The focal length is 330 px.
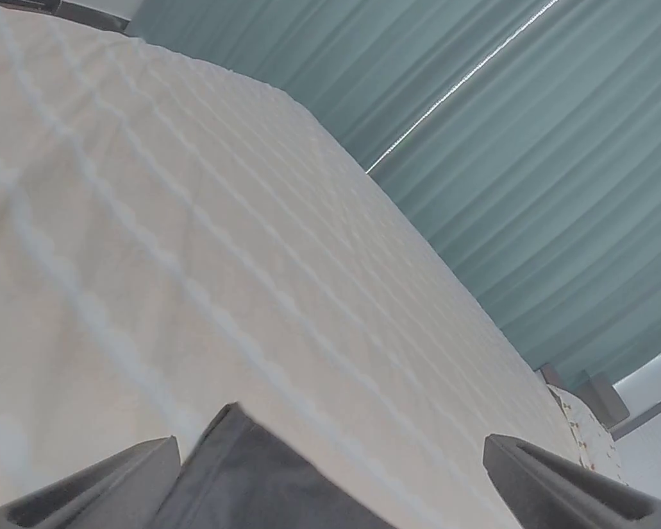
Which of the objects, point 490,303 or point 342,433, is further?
point 490,303

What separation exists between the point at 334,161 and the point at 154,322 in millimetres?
776

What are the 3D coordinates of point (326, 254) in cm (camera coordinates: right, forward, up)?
(-0.6, 44.9, 1.3)

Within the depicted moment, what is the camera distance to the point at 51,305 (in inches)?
5.75

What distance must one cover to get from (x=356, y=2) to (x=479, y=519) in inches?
68.85

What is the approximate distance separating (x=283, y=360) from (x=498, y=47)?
1.542 m

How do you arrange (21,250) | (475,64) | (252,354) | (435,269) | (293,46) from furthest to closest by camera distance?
(293,46) → (475,64) → (435,269) → (252,354) → (21,250)

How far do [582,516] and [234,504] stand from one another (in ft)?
0.523

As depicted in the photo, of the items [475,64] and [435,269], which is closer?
[435,269]

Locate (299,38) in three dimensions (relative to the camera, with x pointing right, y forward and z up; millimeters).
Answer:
(-141, 1390, 1053)

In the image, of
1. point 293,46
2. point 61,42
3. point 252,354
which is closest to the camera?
point 252,354

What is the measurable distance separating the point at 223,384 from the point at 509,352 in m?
1.133

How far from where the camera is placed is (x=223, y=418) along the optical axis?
0.183m

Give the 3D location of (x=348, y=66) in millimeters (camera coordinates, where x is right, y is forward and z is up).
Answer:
(81, 1377, 887)

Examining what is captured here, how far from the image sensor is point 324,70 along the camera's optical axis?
140.9 cm

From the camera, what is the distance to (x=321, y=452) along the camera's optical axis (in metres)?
0.220

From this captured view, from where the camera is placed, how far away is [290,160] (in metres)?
0.619

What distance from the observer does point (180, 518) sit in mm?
123

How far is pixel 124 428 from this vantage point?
0.138m

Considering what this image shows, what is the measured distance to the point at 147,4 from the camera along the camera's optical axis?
150.9 centimetres

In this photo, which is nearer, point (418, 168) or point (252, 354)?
point (252, 354)

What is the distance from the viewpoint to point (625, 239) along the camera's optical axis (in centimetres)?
124.2

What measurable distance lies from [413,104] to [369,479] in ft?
4.765
